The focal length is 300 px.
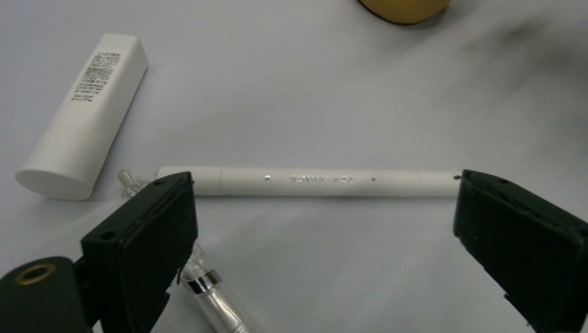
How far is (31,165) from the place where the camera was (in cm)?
11.1

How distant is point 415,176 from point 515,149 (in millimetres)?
73

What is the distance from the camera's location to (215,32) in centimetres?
19.9

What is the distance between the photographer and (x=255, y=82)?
178 millimetres

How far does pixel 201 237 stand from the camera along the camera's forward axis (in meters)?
0.126

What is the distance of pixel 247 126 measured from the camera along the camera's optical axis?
160mm

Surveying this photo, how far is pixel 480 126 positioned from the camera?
17.6 cm

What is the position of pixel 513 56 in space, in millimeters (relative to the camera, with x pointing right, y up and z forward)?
(160, 81, 217)

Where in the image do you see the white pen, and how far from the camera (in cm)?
(305, 182), 13.8 cm

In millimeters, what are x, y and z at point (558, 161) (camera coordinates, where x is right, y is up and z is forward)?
(148, 3, 167)

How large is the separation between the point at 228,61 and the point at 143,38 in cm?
5.7

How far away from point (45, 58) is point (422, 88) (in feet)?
0.738

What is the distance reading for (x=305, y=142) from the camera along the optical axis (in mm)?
158

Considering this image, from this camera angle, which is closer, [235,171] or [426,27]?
[235,171]

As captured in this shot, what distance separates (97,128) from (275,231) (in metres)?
0.089

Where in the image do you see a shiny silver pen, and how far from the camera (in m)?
(210,292), 0.114 m

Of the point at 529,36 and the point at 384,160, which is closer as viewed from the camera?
the point at 384,160

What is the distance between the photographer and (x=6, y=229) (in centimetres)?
12.0

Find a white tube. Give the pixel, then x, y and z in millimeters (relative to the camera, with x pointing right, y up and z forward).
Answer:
(85, 114), at (-90, 23, 128)

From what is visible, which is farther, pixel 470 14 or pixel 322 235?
pixel 470 14
